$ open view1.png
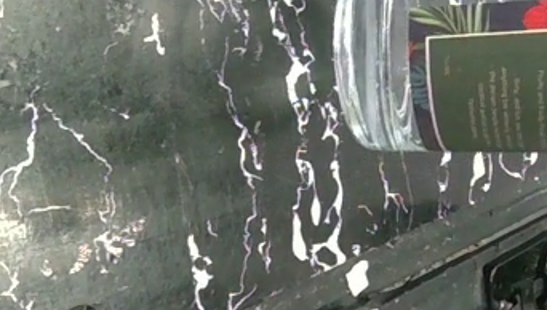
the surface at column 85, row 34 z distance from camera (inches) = 10.8
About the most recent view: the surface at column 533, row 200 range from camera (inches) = 21.5
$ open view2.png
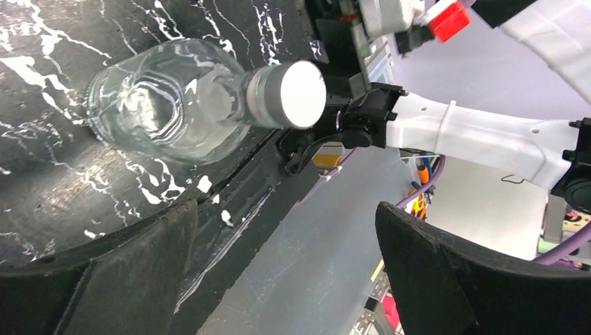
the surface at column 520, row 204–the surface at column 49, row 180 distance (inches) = 97.6
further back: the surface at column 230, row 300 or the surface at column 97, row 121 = surface at column 230, row 300
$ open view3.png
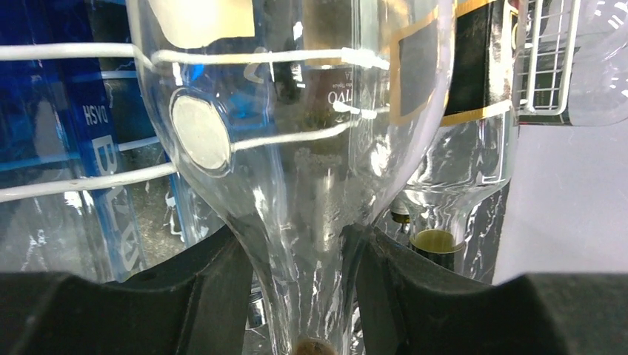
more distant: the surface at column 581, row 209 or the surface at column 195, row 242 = surface at column 581, row 209
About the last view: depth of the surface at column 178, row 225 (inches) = 9.2
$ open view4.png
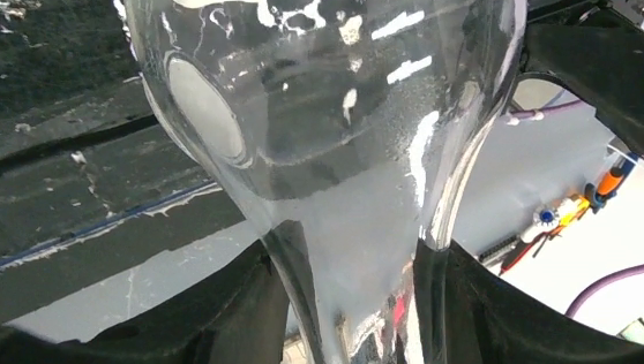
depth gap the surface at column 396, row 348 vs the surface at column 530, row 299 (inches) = 0.9
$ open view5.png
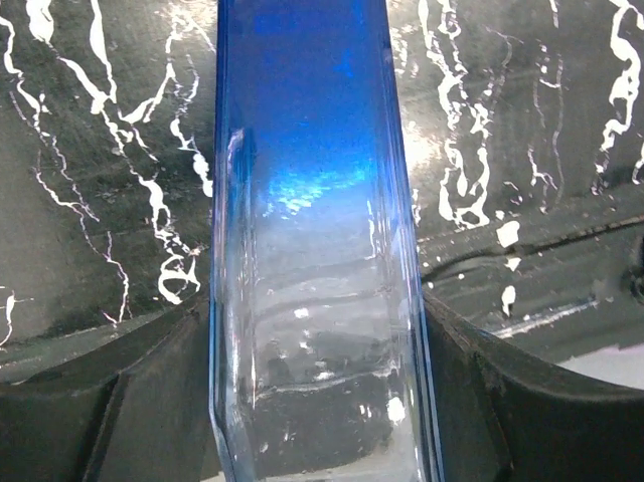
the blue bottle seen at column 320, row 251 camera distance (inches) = 4.8
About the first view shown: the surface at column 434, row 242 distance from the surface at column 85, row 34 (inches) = 10.7
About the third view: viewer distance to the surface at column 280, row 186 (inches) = 4.0
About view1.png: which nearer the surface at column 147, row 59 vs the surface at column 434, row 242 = surface at column 147, row 59
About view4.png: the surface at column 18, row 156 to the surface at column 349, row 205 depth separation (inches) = 6.2
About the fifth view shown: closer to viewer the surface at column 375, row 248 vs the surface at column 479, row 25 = surface at column 375, row 248
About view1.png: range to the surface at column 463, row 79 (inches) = 10.2
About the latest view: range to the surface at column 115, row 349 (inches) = 3.5
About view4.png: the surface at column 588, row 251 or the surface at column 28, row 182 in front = surface at column 28, row 182
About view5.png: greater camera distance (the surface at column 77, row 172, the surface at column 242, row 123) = surface at column 77, row 172
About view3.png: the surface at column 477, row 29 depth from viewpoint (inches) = 4.5
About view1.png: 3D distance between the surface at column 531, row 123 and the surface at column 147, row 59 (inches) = 6.1
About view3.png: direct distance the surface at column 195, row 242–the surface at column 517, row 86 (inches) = 8.6
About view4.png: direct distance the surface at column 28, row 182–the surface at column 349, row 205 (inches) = 9.2
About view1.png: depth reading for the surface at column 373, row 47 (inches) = 10.8
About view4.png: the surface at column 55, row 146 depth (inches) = 10.7
